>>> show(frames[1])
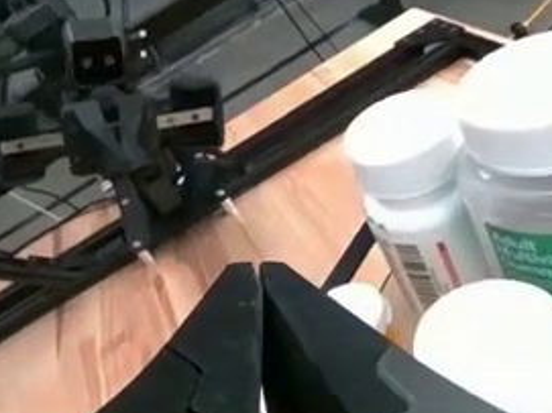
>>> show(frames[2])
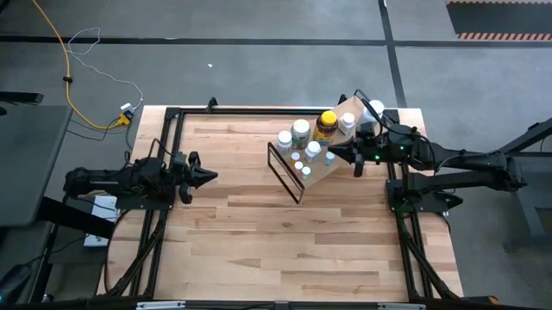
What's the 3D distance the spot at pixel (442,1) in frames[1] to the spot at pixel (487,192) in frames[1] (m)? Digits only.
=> 3.056
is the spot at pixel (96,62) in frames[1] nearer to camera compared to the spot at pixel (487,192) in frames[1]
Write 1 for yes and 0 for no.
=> 0
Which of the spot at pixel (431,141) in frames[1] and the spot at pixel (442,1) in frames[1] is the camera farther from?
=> spot at pixel (442,1) in frames[1]
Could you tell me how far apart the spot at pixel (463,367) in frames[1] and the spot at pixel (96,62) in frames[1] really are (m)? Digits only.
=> 0.434
